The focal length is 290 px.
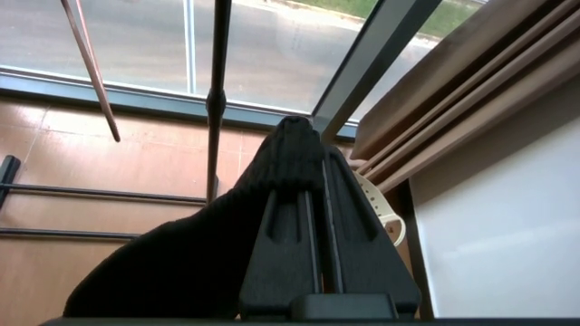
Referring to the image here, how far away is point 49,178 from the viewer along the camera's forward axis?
1.051 meters

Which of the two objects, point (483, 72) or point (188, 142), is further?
point (188, 142)

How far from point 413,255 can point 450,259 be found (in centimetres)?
21.6

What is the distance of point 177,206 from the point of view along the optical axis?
1.145 metres

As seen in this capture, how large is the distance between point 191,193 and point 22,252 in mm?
564

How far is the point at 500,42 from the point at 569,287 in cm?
68.8

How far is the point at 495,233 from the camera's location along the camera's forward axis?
3.205 ft

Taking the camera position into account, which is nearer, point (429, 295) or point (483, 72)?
point (483, 72)

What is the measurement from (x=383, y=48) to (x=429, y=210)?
75.9cm

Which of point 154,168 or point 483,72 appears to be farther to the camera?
point 154,168

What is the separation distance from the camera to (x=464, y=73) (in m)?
0.887

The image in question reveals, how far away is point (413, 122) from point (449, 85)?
20.1 centimetres

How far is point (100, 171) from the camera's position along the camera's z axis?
1.108 m

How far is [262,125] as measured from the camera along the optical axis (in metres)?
1.381

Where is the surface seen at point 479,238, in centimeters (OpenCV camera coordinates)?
(69.1, 26.8, 103.1)

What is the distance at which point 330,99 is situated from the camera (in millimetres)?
1225

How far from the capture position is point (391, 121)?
3.705 feet

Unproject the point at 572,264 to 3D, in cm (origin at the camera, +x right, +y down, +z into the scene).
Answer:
(76.1, 26.9, 76.5)

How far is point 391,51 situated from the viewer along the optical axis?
2.918 ft

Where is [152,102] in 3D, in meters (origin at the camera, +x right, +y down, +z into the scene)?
(-0.588, -0.268, 1.270)

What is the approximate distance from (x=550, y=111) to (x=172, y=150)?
131.8 cm
